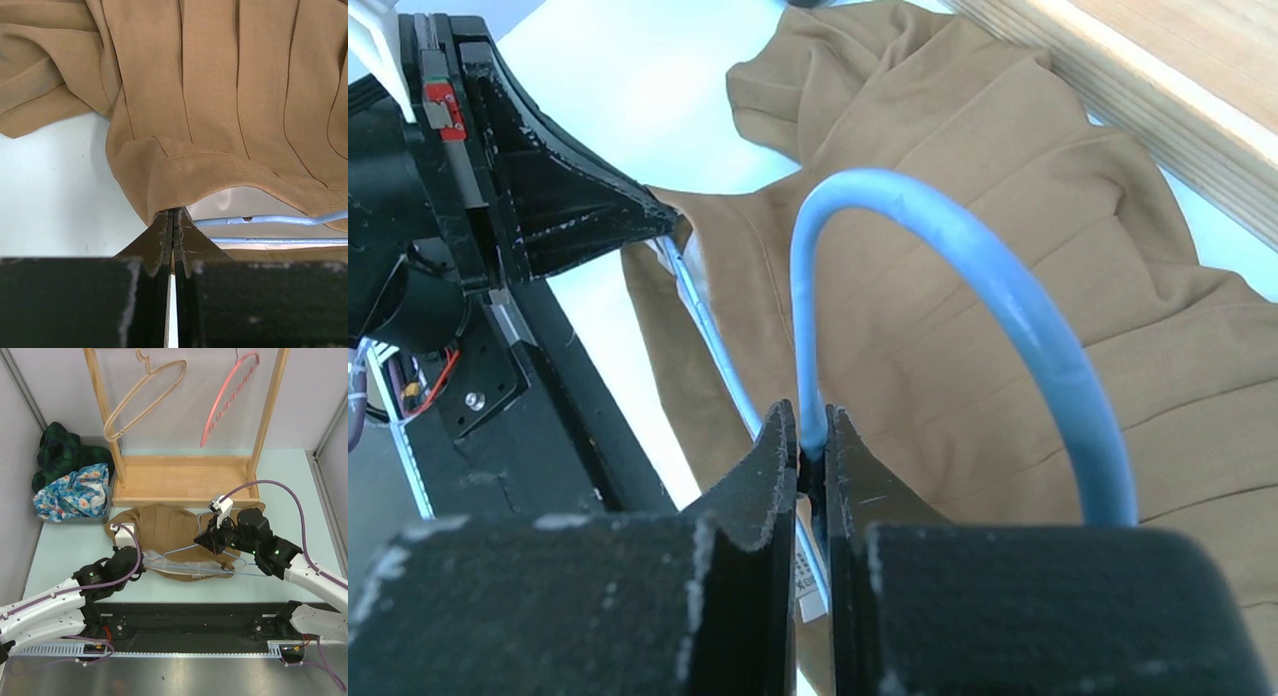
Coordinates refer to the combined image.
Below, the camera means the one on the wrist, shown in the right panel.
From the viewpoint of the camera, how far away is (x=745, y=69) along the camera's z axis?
16.45 inches

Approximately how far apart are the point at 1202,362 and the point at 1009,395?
9.3 cm

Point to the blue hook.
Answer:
(802, 333)

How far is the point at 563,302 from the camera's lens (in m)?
0.449

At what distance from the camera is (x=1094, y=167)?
0.320m

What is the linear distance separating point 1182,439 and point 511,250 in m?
0.327

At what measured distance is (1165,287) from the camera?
0.291m

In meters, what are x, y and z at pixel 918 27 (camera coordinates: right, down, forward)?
(0.068, -0.223, 0.389)

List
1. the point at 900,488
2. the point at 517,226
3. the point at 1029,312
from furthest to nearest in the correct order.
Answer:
the point at 517,226 > the point at 900,488 > the point at 1029,312

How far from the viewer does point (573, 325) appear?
0.439 m

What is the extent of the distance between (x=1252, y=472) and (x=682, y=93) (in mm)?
472

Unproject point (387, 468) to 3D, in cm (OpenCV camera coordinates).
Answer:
(-33.9, 9.2, 44.2)

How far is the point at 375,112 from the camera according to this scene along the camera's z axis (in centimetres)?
21.2

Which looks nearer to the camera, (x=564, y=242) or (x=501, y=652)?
(x=501, y=652)

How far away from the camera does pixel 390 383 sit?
18.51 inches

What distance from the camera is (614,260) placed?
44.6cm

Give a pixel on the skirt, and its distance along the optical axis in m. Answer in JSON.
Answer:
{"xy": [929, 333], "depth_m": 0.332}

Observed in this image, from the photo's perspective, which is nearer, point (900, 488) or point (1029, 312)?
point (1029, 312)

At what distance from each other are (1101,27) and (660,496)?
39.9cm
